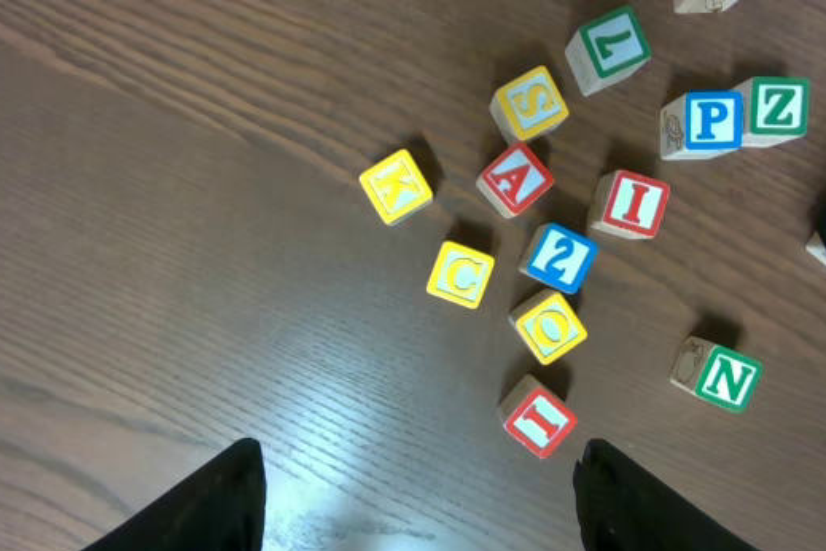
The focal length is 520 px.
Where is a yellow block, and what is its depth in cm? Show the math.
Pixel: (397, 188)
Edges: (380, 161), (411, 213)
Span in pixels = √((411 − 380)² + (213 − 161)²) = 61 px
Actual span ≈ 3.2 cm
Depth = focal length × actual span / span in pixels = 520 × 3.2 / 61 = 27.3 cm
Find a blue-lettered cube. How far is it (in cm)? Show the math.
Pixel: (559, 257)
Edges: (531, 244), (588, 272)
Span in pixels = √((588 − 531)² + (272 − 244)²) = 64 px
Actual span ≈ 3.4 cm
Depth = focal length × actual span / span in pixels = 520 × 3.4 / 64 = 27.6 cm
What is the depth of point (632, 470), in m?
0.08
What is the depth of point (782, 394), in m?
0.31
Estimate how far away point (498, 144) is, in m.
0.30
